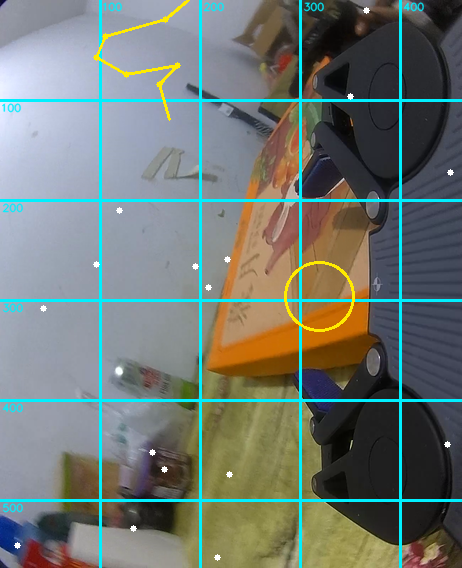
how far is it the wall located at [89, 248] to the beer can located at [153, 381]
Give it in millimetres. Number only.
333

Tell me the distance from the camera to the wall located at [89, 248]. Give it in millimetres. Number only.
548

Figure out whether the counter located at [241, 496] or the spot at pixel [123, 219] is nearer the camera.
counter located at [241, 496]

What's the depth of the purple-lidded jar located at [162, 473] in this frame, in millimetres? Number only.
310

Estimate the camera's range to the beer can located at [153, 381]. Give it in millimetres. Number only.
449

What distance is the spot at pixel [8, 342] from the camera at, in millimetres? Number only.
400

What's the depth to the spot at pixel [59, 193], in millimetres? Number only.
557

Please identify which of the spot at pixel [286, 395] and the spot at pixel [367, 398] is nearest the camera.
spot at pixel [367, 398]

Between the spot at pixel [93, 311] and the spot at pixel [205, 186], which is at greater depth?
spot at pixel [205, 186]

